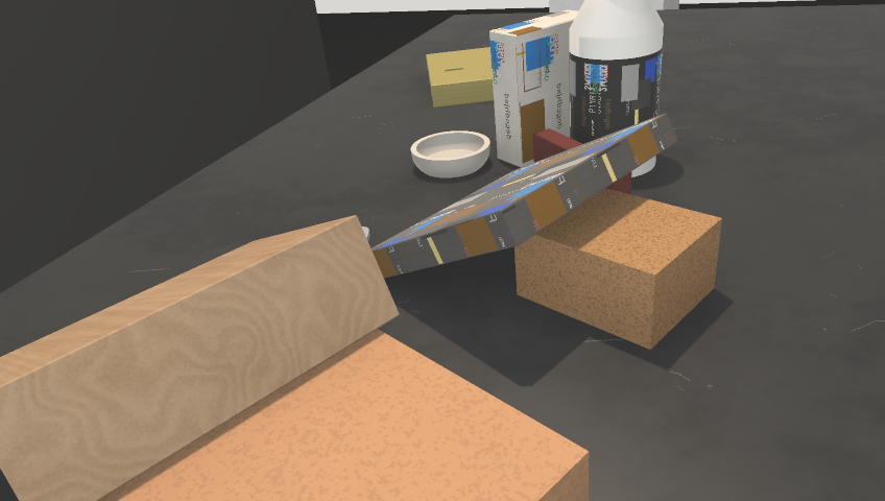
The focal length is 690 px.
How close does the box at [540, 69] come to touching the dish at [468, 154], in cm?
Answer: 0.5
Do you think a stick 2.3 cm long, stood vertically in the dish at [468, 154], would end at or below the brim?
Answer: no
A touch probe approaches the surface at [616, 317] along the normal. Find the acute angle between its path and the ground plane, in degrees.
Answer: 0
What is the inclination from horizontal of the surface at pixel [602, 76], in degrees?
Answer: 90
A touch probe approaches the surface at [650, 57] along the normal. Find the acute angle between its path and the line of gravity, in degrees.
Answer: 89
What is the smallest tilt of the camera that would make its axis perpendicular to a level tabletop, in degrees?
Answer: 61
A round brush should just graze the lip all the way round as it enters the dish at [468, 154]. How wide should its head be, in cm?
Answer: 4.6
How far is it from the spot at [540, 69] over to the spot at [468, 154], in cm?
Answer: 7.0
